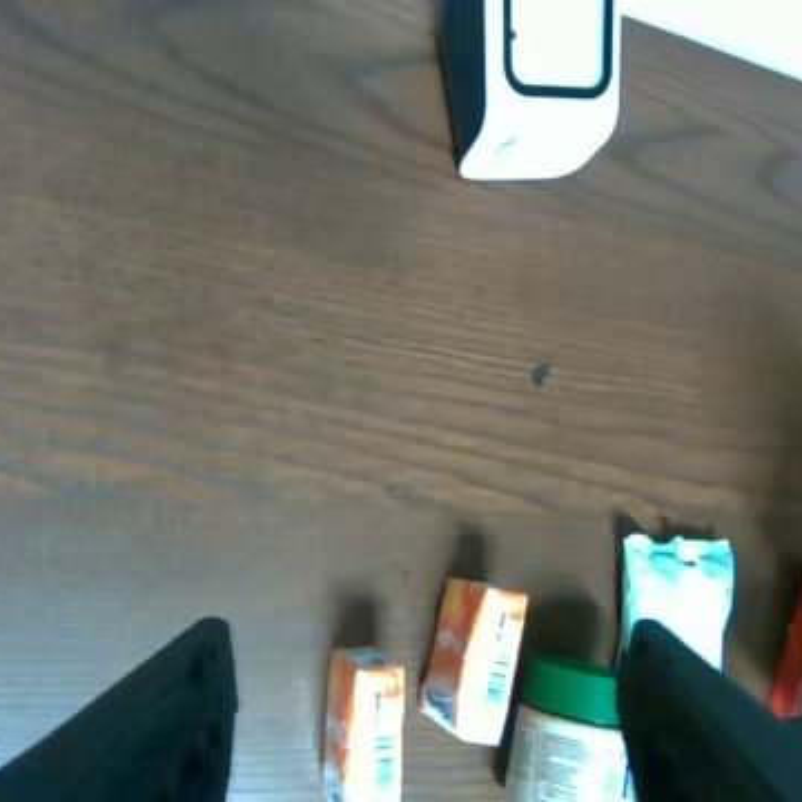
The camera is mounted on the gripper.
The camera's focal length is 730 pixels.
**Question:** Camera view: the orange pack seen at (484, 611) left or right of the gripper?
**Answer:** Right.

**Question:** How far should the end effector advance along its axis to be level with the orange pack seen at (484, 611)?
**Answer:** Approx. 208mm.

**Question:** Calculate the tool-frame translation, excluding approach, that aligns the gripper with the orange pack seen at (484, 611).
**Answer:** Right by 32mm, down by 181mm.

